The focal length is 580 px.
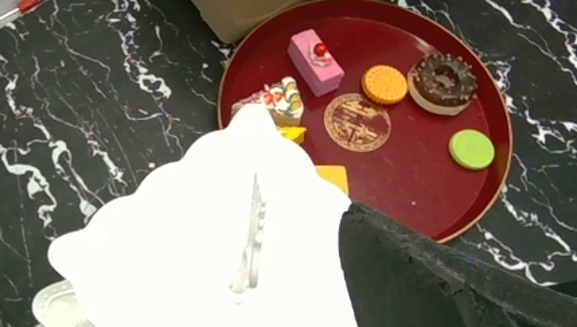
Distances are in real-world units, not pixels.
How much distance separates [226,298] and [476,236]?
1.275ft

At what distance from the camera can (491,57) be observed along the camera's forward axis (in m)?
0.721

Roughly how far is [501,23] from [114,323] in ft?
2.041

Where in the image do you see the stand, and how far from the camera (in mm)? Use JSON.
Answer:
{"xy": [205, 308], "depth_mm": 295}

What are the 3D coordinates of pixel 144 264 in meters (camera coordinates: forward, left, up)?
(0.295, 0.075, -0.052)

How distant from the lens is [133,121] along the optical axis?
2.016 ft

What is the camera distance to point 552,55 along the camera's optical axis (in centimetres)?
73.3

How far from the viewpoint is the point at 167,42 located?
0.662 meters

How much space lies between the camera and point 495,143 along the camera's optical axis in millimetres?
657

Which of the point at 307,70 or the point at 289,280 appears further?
the point at 307,70

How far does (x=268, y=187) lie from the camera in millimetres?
323

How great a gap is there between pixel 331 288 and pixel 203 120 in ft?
1.171

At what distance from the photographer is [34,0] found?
2.158 feet

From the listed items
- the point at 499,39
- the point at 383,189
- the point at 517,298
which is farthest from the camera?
the point at 499,39

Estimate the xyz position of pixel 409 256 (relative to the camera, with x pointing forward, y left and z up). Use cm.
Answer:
(11.2, -2.1, -1.7)

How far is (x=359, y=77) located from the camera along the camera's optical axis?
0.676m

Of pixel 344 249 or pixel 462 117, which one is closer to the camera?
pixel 344 249

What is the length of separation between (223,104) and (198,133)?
0.139ft
